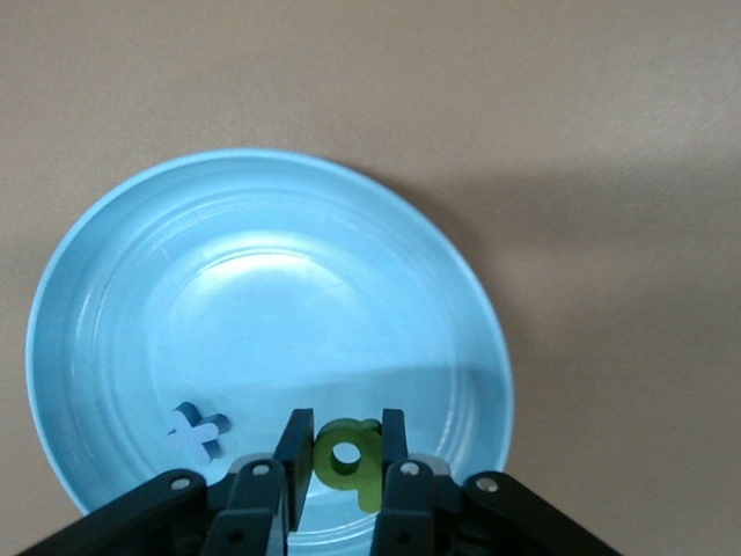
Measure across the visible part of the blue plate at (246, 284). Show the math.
Physical size ≈ 18.5 cm
Opposite edges: (28, 341), (489, 302)
Size in the image = √((489 − 28)² + (341 − 302)²) = 463 px
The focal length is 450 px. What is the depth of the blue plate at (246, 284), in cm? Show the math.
Depth = focal length × physical size ÷ size in the image = 450 × 18.5 ÷ 463 = 18.0 cm
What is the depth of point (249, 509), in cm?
9.6
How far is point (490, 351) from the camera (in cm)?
16.9
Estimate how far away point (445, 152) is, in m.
0.179
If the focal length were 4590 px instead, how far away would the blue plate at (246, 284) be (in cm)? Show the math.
Depth = focal length × physical size ÷ size in the image = 4590 × 18.5 ÷ 463 = 183.4 cm
